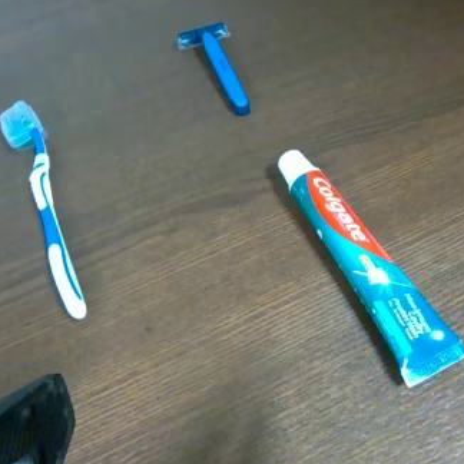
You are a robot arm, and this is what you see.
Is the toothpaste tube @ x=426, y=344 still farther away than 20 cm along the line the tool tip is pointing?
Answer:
no
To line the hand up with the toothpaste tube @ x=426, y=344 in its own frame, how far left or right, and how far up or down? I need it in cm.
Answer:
6.0 cm to the right; 6.3 cm down
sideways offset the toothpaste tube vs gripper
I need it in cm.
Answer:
6.0 cm to the right
